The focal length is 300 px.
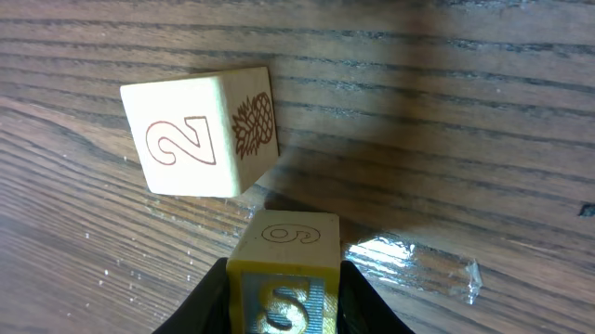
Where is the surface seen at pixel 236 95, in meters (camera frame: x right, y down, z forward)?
(-0.015, -0.018, 0.076)

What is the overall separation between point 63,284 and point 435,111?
0.22 metres

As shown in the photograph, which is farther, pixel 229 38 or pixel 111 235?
pixel 111 235

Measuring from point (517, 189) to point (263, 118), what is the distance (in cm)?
7.6

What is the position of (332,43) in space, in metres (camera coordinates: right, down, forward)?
(0.011, -0.035, 0.085)

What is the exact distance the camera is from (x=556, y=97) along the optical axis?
0.07 metres

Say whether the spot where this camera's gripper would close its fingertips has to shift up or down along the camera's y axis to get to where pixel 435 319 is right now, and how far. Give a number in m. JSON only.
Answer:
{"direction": "down", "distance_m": 0.021}

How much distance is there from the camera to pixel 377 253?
0.347 ft

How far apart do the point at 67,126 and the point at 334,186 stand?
117 millimetres

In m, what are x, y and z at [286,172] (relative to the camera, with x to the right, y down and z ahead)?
(-0.003, 0.002, 0.105)

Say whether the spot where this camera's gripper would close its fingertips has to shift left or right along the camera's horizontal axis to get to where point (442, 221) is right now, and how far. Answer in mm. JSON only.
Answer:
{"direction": "right", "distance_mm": 47}

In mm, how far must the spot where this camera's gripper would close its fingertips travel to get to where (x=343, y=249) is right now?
23

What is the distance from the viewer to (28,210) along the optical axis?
0.16 m

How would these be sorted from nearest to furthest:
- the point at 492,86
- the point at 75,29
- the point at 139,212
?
the point at 492,86 < the point at 75,29 < the point at 139,212

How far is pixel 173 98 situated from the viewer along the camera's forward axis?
0.07 m

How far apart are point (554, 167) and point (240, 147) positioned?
8.4 cm

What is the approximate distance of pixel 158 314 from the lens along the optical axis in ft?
0.52

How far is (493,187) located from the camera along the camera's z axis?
0.284 feet

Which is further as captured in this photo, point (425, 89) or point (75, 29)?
point (75, 29)

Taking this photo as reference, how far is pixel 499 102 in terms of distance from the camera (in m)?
0.08

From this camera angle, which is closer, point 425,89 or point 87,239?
point 425,89

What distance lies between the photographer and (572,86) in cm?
7.3

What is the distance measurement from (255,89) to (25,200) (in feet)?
0.51

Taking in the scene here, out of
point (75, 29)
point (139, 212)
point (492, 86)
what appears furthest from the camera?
point (139, 212)

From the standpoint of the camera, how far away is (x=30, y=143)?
140mm

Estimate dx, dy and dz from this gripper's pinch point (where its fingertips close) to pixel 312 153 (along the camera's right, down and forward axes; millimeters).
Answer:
(6, -39, 5)

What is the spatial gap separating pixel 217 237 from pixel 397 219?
73 mm
